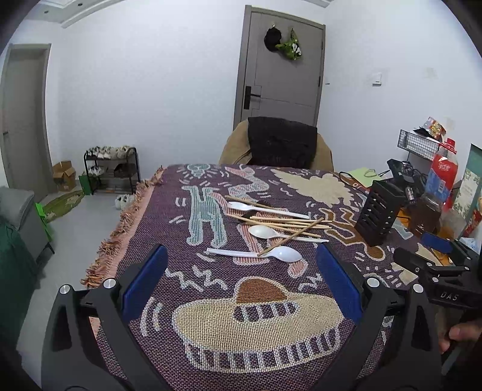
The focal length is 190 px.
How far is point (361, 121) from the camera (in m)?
1.095
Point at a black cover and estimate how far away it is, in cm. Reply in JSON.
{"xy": [278, 141], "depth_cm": 72.2}
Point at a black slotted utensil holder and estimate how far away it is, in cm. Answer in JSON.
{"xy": [385, 200], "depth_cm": 27.7}
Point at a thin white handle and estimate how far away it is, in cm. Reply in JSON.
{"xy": [255, 208], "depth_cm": 39.1}
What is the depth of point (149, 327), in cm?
15.3
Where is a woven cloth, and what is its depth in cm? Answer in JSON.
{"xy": [221, 322], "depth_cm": 17.8}
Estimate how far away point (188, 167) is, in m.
0.596
